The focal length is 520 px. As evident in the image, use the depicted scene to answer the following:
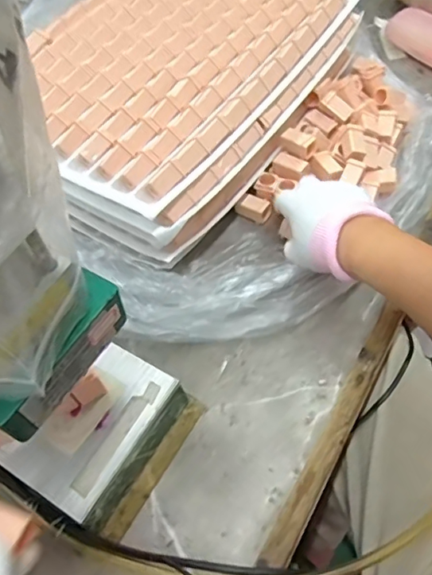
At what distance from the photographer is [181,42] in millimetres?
577

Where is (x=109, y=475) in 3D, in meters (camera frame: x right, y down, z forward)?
(-0.078, 0.137, 0.387)

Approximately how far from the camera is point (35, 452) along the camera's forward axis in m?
0.400

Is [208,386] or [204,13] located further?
[204,13]

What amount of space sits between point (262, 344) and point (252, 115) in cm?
22.7

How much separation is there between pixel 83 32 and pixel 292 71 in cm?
24.9

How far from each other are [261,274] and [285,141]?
0.510 feet

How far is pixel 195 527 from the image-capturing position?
405mm

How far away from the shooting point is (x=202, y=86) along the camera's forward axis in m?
0.542

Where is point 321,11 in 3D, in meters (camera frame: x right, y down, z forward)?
(0.119, -0.310, 0.581)

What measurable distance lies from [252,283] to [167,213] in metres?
0.104

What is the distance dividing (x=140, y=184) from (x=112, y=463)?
0.778ft

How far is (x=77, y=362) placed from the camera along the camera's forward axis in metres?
0.294

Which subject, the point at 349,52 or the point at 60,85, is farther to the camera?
the point at 349,52

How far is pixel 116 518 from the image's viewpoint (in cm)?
41.3

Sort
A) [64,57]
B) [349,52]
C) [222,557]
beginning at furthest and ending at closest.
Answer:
[349,52]
[64,57]
[222,557]

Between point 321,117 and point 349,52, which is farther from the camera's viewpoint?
point 349,52

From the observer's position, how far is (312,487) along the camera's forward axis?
1.284ft

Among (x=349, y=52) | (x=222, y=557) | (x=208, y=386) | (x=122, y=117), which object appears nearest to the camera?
(x=222, y=557)

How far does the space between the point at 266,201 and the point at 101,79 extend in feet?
0.711

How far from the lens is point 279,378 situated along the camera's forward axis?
466 mm

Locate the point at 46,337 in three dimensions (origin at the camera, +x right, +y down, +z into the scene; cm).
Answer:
(-8.3, 2.5, 26.0)

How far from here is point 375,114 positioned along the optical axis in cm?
58.0
